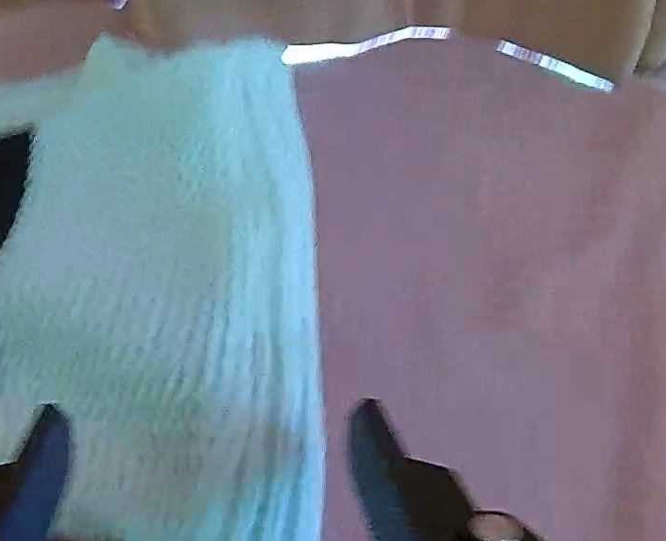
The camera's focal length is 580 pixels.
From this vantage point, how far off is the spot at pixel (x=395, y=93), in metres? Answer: 0.261 m.
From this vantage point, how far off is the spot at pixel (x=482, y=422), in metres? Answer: 0.165 m.
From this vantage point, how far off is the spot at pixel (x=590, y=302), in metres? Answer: 0.193 m.
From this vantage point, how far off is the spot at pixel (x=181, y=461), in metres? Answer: 0.138 m.
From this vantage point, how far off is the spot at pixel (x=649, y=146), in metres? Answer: 0.244 m.
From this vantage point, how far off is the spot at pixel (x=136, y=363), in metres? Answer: 0.149 m.
